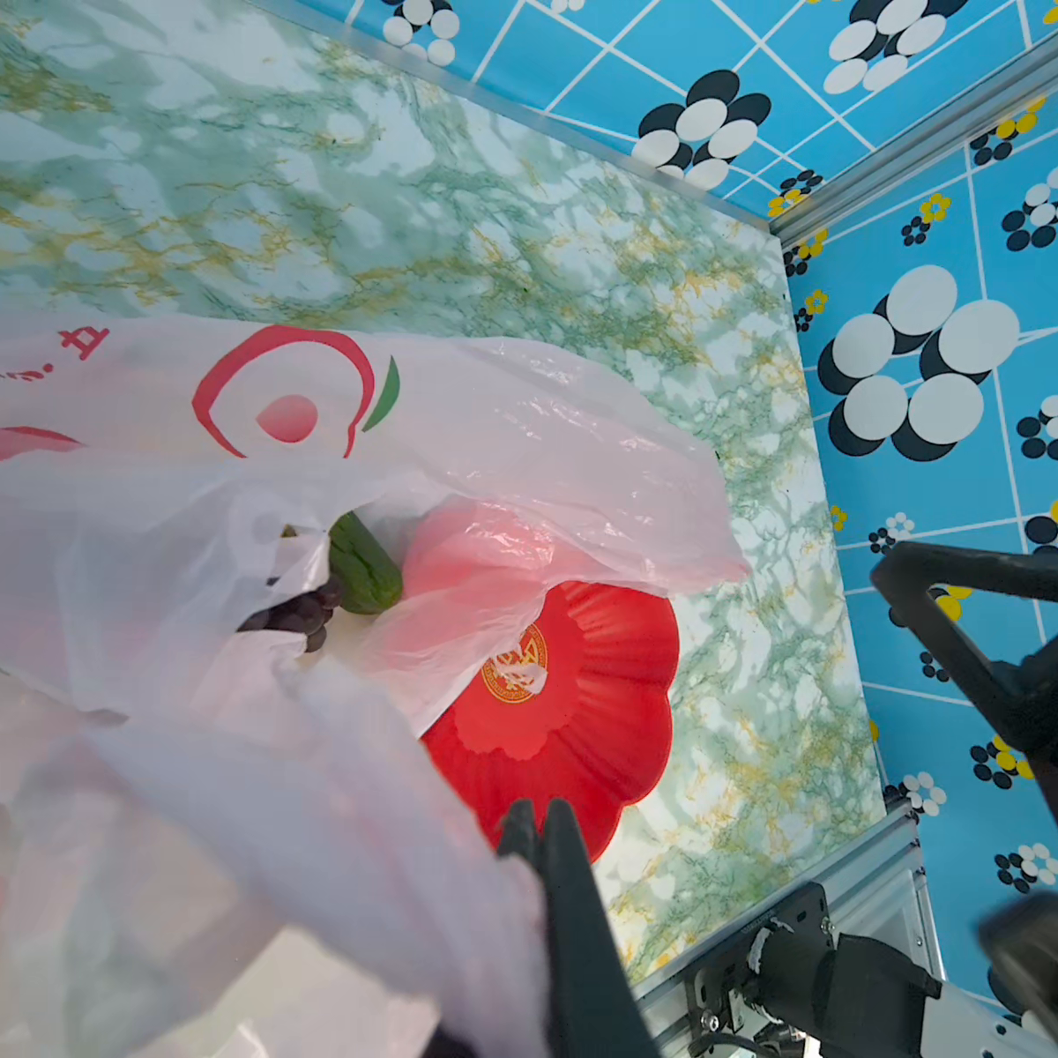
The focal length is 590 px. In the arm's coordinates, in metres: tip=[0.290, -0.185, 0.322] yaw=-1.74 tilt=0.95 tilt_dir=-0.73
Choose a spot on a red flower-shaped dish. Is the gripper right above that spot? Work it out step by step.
Red flower-shaped dish: at (555, 725)
Spot straight below the gripper: (201, 728)
Offset right in the picture ≈ 0.246 m
Offset up in the picture ≈ -0.007 m
Picture right, in the arm's axes = (cos(yaw), sin(yaw)) = (cos(-1.74), sin(-1.74)) = (-0.168, -0.986)
Picture up, in the arm's axes = (-sin(yaw), cos(yaw)) = (0.986, -0.168)
Move = offset right · picture right + offset up · picture up = 0.246 · (-0.168, -0.986) + (-0.007) · (0.986, -0.168) = (-0.048, -0.241) m
Goal = tip + move = (0.290, -0.185) + (-0.048, -0.241) = (0.242, -0.426) m
Distance to move = √((-0.048)² + (-0.241)²) = 0.246 m
Lined up (within 0.02 m)? 0.246 ≥ 0.02, so no
